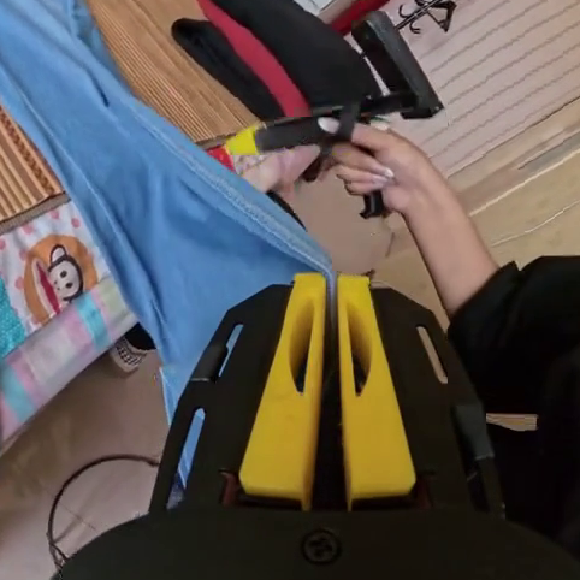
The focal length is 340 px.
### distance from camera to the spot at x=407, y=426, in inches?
2.7 in.

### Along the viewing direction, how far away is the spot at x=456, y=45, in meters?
1.837 m.

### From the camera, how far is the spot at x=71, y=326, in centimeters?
37.7 cm.

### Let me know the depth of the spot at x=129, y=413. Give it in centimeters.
106.8 cm.

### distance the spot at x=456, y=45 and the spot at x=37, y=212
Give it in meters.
2.665 m.

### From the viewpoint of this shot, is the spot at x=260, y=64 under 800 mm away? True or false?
True.

